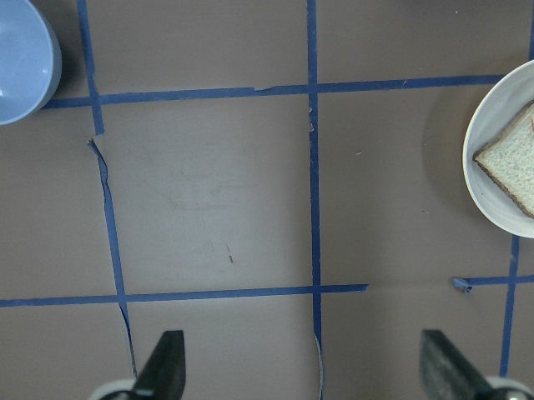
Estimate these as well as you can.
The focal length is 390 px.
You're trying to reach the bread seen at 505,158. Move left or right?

Right

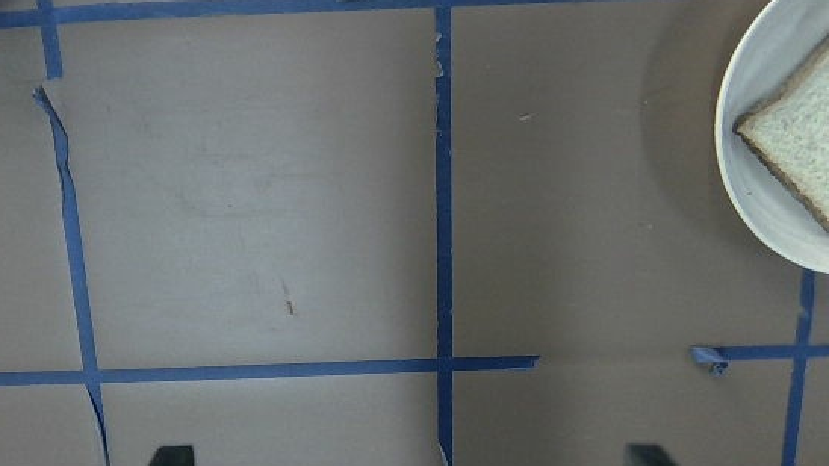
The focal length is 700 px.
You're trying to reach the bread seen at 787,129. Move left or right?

Right

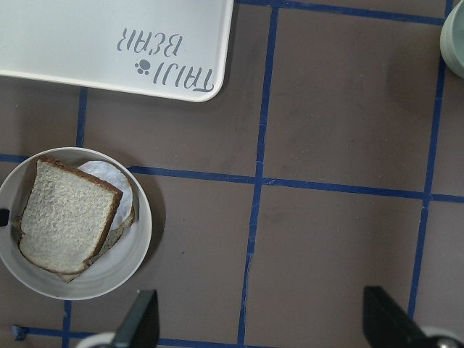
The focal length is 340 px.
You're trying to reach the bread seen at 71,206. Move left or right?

Left

